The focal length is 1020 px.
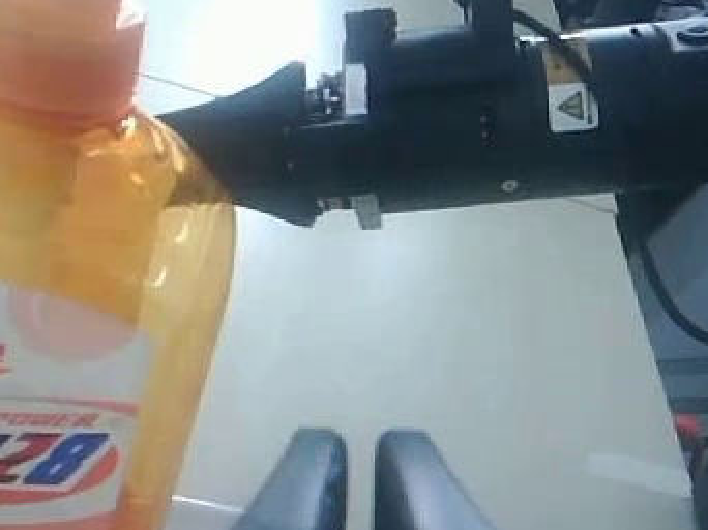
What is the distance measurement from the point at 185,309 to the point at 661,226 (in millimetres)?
1122

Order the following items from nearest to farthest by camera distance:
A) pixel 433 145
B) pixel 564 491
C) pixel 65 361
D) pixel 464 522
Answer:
pixel 464 522 → pixel 65 361 → pixel 433 145 → pixel 564 491

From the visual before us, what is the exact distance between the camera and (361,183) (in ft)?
1.068

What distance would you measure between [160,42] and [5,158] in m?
0.615

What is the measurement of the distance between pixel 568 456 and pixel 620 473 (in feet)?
0.088

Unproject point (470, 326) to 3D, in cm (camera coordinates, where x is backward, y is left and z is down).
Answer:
(-57.4, -6.6, 3.5)

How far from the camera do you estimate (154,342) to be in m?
0.208

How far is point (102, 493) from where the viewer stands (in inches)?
8.96

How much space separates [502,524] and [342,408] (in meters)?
0.092

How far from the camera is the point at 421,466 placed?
11.1cm

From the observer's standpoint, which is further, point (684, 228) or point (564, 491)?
point (684, 228)

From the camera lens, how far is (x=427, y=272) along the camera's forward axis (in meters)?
0.609

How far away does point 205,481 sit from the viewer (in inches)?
16.81

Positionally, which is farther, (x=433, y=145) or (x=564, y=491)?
(x=564, y=491)

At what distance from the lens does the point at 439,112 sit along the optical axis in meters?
0.318

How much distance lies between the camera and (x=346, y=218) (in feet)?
2.093

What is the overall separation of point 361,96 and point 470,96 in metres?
0.034

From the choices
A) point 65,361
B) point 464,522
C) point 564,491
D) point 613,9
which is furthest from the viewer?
point 613,9

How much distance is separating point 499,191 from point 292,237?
28.4 cm

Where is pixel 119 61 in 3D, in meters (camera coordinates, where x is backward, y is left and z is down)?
(-0.201, 0.046, -0.040)

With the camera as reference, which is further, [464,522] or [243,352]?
[243,352]

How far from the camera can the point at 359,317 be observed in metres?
0.552

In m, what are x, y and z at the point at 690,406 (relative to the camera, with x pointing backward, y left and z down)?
(-1.322, -0.438, 0.185)
